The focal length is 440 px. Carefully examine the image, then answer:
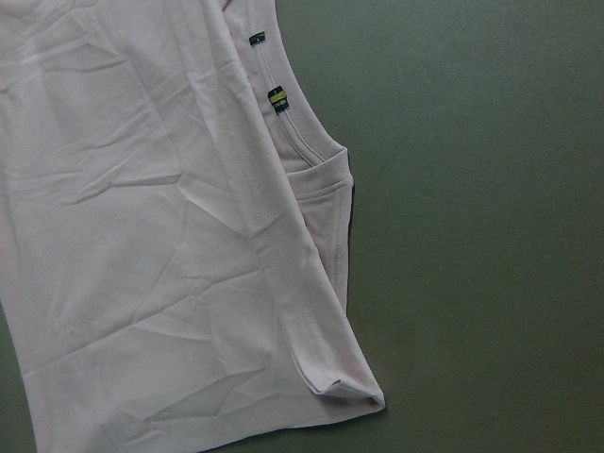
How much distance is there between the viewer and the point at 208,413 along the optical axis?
32.0 centimetres

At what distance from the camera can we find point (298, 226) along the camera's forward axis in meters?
0.300

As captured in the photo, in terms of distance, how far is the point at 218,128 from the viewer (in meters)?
0.326

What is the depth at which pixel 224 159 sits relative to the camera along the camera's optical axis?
1.063 ft

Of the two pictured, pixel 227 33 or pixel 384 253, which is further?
pixel 227 33

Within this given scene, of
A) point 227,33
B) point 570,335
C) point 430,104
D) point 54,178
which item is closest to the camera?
point 570,335

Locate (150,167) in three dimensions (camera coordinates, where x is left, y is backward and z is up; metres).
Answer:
(0.123, -0.351, 0.046)

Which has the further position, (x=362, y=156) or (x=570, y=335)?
(x=362, y=156)

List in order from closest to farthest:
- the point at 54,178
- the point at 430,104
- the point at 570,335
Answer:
the point at 570,335 < the point at 430,104 < the point at 54,178

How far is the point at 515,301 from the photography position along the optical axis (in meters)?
0.250

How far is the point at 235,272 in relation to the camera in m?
0.318

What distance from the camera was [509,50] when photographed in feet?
0.846

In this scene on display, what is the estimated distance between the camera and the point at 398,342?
273 millimetres

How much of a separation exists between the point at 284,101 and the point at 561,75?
0.564 ft

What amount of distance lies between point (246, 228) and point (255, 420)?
0.135 meters

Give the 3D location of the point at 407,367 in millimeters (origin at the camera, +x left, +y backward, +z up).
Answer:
(-64, -270, -88)

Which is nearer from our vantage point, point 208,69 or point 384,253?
point 384,253

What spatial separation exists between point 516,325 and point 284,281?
146 millimetres

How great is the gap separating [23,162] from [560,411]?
0.464 meters

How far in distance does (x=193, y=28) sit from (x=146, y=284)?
20.4cm

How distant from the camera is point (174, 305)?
1.105 ft

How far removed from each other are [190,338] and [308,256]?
11.5 cm

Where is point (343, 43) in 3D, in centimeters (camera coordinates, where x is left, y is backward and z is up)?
(-2.8, -29.7, 12.3)
